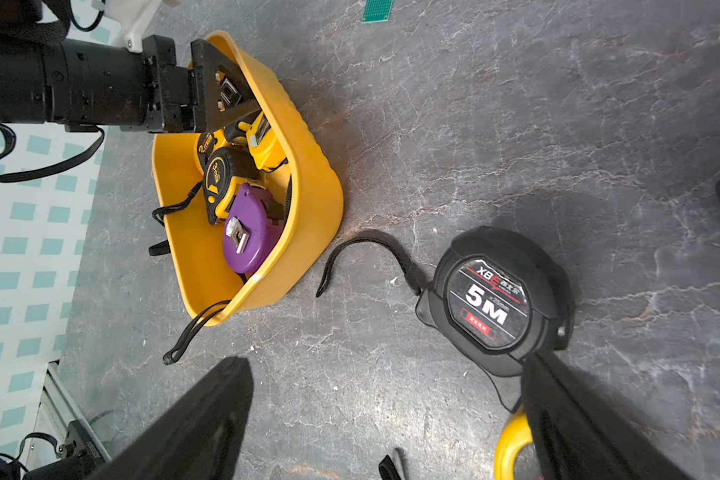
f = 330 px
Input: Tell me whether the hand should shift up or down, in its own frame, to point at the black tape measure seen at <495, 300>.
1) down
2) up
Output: 1
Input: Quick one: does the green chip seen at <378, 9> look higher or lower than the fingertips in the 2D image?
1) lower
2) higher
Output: 2
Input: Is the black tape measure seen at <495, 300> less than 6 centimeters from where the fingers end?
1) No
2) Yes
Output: 1
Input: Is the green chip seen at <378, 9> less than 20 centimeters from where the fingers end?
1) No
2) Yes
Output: 1
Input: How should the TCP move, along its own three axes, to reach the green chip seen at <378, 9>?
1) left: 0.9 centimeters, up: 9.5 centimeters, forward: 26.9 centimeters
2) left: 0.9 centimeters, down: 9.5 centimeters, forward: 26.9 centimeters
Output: 1
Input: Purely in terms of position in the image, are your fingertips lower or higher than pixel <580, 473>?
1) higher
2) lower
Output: 1
